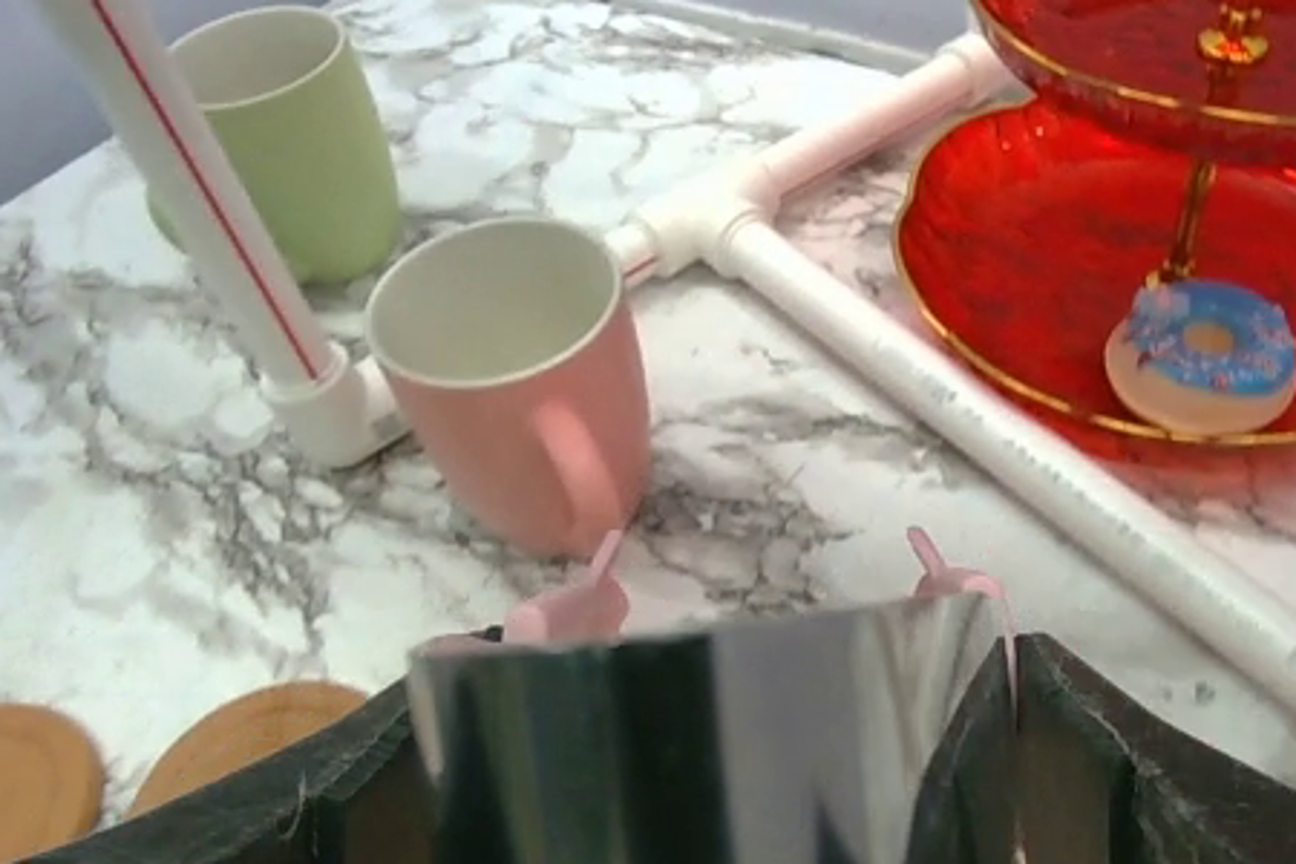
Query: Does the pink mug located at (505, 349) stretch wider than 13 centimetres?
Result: no
